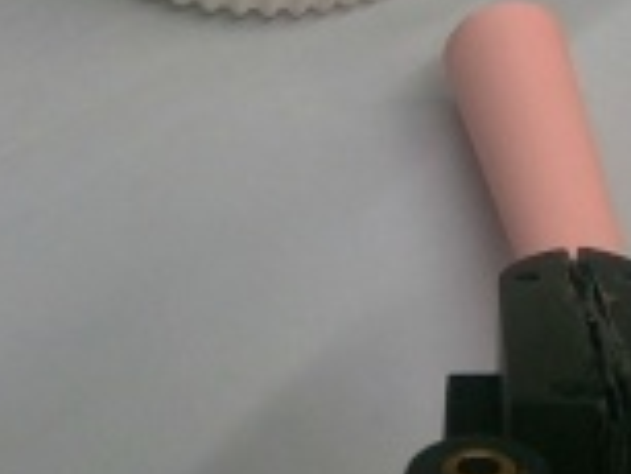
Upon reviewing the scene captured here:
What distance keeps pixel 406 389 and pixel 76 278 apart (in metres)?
0.07

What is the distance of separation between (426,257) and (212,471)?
0.07 m

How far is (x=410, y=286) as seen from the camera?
19.6 centimetres

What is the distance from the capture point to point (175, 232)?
0.20m

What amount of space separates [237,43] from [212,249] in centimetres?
6.4

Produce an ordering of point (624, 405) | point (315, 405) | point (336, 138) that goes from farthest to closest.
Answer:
point (336, 138) > point (315, 405) > point (624, 405)

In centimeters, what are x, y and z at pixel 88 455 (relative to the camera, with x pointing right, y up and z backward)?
(-4.0, -4.0, -17.1)

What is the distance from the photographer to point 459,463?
0.233 ft

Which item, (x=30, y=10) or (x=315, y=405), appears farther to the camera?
(x=30, y=10)

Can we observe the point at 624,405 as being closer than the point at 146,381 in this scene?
Yes

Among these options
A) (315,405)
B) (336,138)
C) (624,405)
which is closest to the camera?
(624,405)

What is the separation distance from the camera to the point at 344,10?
248 mm

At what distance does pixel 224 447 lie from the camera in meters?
0.17

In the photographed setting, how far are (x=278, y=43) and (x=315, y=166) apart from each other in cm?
4.2

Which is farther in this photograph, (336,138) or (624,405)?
(336,138)

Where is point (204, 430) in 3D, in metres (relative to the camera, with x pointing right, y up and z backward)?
(-0.020, -0.037, -0.174)

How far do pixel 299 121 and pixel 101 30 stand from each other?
0.179ft

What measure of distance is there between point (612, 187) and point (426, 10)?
0.246 ft

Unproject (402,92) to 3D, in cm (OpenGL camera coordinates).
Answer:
(2.3, 3.7, -23.2)

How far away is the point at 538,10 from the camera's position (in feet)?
0.69

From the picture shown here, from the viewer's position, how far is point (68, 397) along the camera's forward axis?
6.98 inches

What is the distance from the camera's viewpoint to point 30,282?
192 mm

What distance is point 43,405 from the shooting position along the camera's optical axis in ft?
0.58
